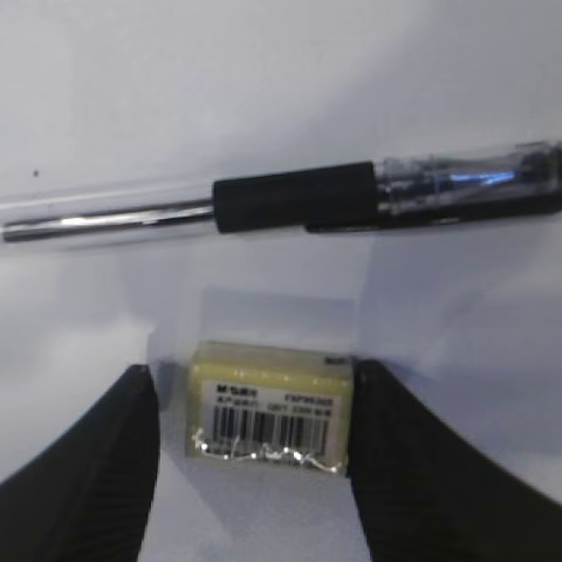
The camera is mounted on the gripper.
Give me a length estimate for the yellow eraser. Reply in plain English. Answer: Roughly 3.1 cm.
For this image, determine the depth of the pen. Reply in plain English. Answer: It's about 10.1 cm away.
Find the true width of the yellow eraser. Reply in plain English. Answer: My estimate is 2.1 cm.
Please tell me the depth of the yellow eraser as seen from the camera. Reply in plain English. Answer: The depth is 10.7 cm.
